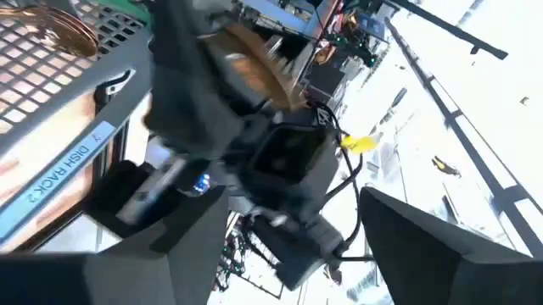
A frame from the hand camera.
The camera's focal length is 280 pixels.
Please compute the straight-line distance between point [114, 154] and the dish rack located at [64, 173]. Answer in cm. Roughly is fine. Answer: The 3D distance between point [114, 154] and the dish rack located at [64, 173] comes to 46 cm.
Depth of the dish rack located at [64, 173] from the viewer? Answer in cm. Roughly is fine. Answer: Seen from the camera, the dish rack located at [64, 173] lies at a depth of 20 cm.
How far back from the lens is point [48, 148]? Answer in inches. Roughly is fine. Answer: The camera sees point [48, 148] at a depth of 18 in.
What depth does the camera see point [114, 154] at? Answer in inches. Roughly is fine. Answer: Point [114, 154] has a depth from the camera of 24 in.
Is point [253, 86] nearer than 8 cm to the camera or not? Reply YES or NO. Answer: NO
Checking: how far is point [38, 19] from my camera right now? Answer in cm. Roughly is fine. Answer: The distance from the camera to point [38, 19] is 22 cm.
